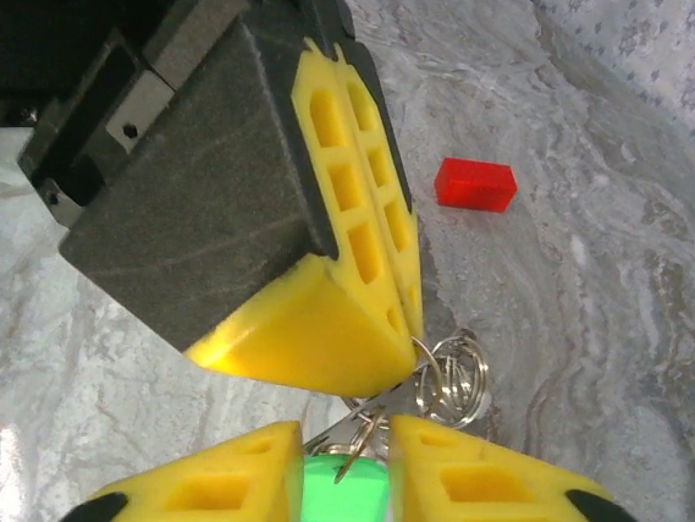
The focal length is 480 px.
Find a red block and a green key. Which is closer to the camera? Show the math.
Red block: pixel (465, 183), depth ~ 38.7 cm
Green key: pixel (348, 507), depth ~ 11.1 cm
Depths: 11.1 < 38.7
Closer: green key
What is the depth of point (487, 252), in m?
0.385
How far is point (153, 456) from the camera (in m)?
0.254
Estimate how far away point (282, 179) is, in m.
0.068
